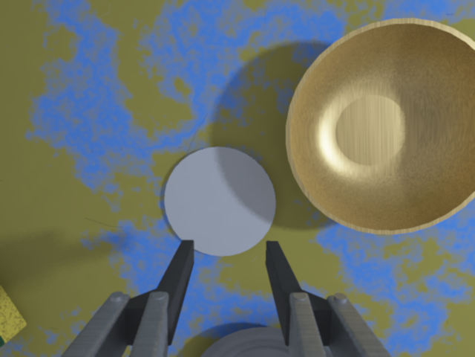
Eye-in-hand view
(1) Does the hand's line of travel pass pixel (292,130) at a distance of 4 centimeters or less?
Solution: no
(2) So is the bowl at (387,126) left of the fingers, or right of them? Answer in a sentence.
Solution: For alignment with the bowl at (387,126), the direction of travel is right.
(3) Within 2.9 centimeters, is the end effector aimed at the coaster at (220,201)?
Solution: yes
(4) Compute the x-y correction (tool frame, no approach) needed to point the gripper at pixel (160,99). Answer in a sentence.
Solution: You point straight at pixel (160,99) after moving 5.8 centimeters left and 9.2 centimeters up.
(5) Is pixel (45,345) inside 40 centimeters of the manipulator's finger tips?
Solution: yes
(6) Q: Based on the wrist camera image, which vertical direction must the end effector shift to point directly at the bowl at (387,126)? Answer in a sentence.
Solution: In the wrist camera image, pointing straight at the bowl at (387,126) requires the gripper to move up.
